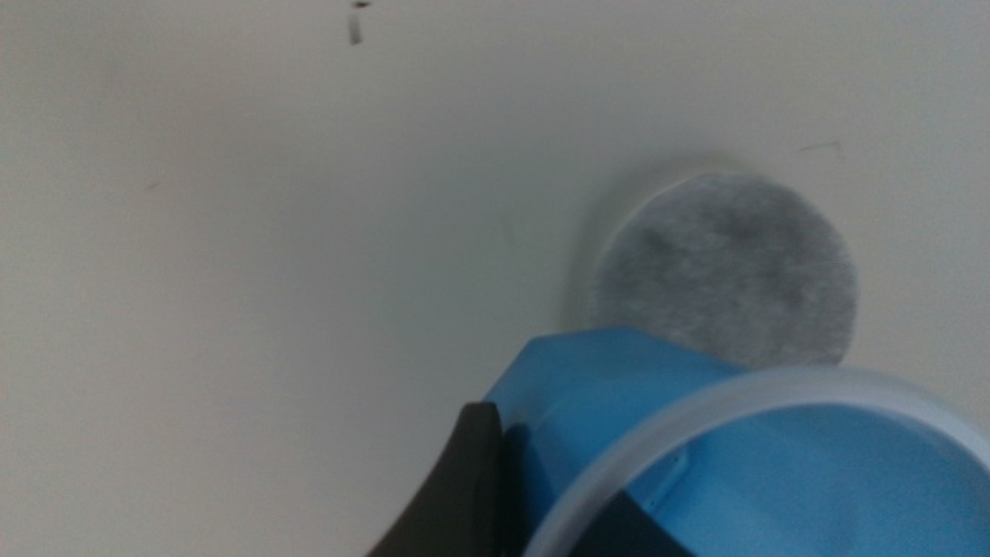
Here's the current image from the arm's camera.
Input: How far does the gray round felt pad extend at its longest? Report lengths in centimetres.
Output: 8.4 cm
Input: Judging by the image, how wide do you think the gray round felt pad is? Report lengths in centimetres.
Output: 6.0 cm
